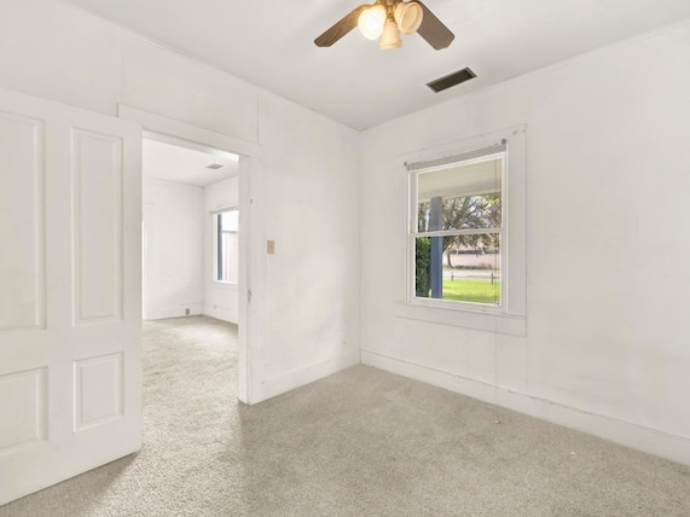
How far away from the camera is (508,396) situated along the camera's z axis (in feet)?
8.86

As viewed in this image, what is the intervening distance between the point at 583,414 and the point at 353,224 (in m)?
2.69

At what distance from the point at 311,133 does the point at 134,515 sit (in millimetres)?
3151

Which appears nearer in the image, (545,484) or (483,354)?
(545,484)

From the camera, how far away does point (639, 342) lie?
215 centimetres

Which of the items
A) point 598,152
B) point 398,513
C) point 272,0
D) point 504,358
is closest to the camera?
point 398,513

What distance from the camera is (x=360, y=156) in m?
3.86

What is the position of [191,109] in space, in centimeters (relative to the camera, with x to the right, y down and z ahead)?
(-116, -113, 244)

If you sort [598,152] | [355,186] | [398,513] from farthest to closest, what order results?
1. [355,186]
2. [598,152]
3. [398,513]

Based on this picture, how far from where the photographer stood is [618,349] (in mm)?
2231

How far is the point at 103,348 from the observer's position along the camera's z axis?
198 cm

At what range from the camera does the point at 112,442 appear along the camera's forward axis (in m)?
2.01

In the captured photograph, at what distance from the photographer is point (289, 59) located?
2.46 m

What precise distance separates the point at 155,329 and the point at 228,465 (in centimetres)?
444

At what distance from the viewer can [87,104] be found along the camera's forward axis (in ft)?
6.52

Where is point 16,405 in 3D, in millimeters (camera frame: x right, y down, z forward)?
(-1723, 770, 1713)

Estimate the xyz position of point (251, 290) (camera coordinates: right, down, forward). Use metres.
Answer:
(-0.81, 0.28, 2.84)

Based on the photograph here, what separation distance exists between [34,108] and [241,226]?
1.44 m

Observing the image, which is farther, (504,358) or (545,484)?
(504,358)

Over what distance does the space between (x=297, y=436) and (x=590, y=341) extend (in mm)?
2237

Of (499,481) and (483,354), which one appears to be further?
(483,354)

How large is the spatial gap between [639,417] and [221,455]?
9.14 ft

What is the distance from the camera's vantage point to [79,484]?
1.81 metres
